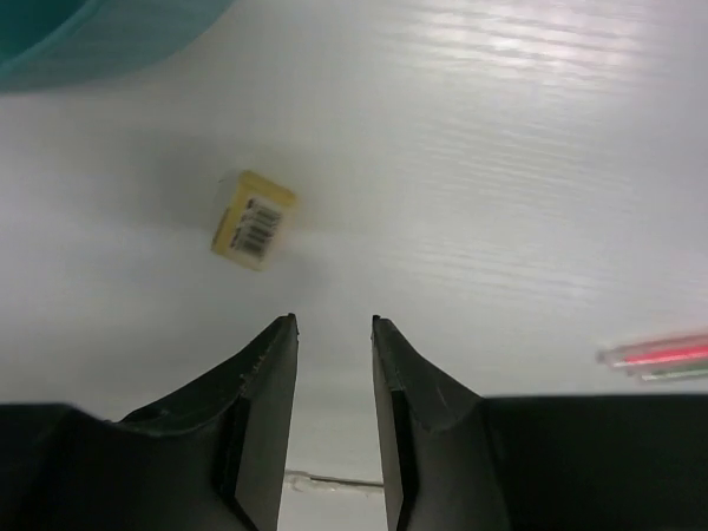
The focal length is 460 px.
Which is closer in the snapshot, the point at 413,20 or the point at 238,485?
the point at 238,485

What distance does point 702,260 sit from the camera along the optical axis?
0.192 m

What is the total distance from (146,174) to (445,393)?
0.145 m

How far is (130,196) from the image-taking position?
0.590 feet

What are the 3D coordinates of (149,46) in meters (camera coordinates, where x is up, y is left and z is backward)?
(0.054, 0.051, -0.114)

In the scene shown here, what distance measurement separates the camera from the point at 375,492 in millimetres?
243

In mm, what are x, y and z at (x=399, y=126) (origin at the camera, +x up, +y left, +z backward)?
(51, -17, -170)

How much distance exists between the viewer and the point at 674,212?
7.23 inches

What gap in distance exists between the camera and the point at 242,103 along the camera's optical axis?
166 millimetres

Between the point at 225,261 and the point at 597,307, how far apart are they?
0.528 ft

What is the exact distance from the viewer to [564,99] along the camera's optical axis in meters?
0.166

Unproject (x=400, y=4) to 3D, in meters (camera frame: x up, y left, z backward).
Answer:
(0.087, -0.015, -0.154)

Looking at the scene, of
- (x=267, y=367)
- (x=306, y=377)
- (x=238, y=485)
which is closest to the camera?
(x=238, y=485)

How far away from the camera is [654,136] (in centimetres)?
17.2

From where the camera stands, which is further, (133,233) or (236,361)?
(133,233)

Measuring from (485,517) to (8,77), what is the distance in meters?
0.094

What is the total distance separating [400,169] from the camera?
0.176 meters

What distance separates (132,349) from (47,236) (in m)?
0.060

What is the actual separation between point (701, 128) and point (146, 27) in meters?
0.188

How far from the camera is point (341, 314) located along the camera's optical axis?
7.92 inches

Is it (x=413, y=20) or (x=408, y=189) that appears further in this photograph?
(x=408, y=189)

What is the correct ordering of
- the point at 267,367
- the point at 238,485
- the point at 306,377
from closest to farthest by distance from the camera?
the point at 238,485
the point at 267,367
the point at 306,377

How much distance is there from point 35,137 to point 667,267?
0.839ft
